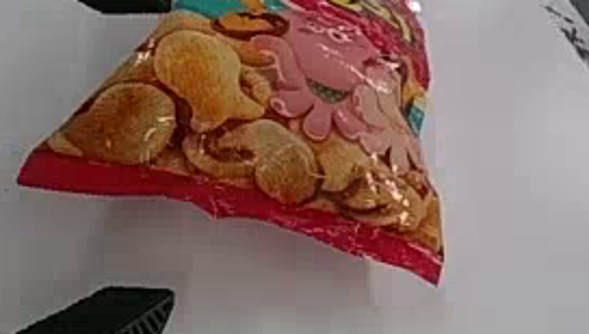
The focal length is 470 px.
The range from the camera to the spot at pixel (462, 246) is 27.7 cm.
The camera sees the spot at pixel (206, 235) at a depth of 22.4 cm.
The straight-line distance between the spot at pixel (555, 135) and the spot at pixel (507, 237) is 14.0 cm.
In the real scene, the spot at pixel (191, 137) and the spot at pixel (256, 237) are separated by 6.5 cm, point to point.
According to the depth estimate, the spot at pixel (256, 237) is 23.3 cm from the camera.
